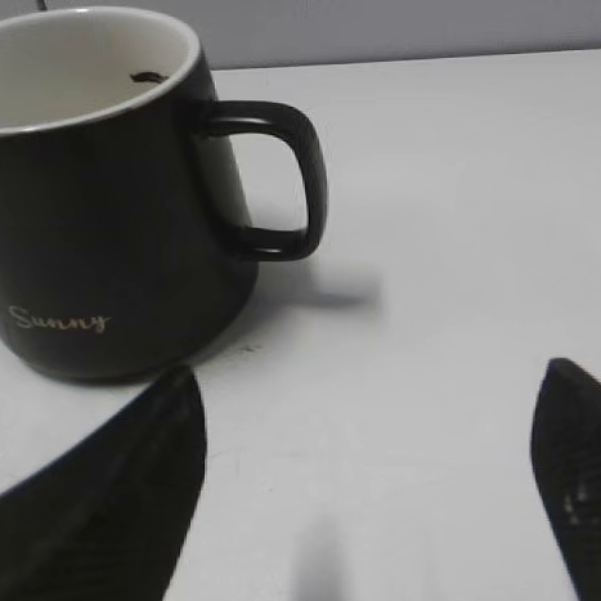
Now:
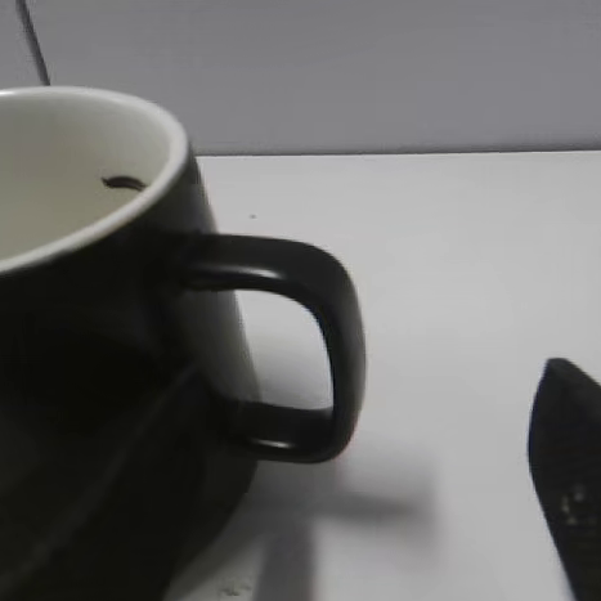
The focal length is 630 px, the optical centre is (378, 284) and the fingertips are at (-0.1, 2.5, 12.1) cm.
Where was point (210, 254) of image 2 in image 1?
[220, 111]
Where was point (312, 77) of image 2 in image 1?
out of view
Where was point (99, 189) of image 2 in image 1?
[128, 83]
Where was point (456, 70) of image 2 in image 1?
out of view
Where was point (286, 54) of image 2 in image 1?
out of view
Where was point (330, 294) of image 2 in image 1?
[301, 133]
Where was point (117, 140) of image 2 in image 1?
[142, 45]
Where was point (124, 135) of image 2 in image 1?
[148, 40]
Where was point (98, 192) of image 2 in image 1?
[127, 84]
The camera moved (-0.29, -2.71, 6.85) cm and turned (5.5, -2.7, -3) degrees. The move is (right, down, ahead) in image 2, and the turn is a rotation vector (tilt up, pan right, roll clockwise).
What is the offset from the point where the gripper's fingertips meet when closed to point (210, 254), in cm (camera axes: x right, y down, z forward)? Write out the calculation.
Match in image 1: (220, 111)
Lens distortion: small
With the camera's turn undone = (220, 111) rotated by (-5.5, 2.7, 3) degrees = (262, 169)
Parallax in y = 169 − 254 = -85 px
Pixels from centre = 169 − 284 = -115 px
Depth = (focal length × move down − pixels from centre × move ahead) ÷ parallax = (630 × (-2.71) − (-115) × 6.85) ÷ (-85) = (-1707.3 − (-787.75)) ÷ (-85) = -919.55 ÷ (-85) = 10.8 cm
Right of the camera = (x − centre x) × depth ÷ focal length = (210 − 378) × 10.8 ÷ 630 = -2.9 cm
Down from the camera = (y − centre y) × depth ÷ focal length = (254 − 284) × 10.8 ÷ 630 = -0.5 cm
From the fingertips = (right, down, depth) − fingertips = (-2.9, -0.5, 10.8) − (-0.1, 2.5, 12.1) = (-2.8, -3.0, -1.3) cm
Between the fingers? no
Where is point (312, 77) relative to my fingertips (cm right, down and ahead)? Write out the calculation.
Match in image 1: out of view, so can't triangulate
Depth by eye ≈ 29.0 cm
Right of the camera = (x − centre x) × depth ÷ focal length = (312 − 378) × 29.0 ÷ 630 = -3.0 cm
Down from the camera = (y − centre y) × depth ÷ focal length = (77 − 284) × 29.0 ÷ 630 = -9.5 cm
From the fingertips = (right, down, depth) − fingertips = (-3.0, -9.5, 29.0) − (-0.1, 2.5, 12.1) = (-2.9, -12.0, 16.9) cm
Between the fingers? no
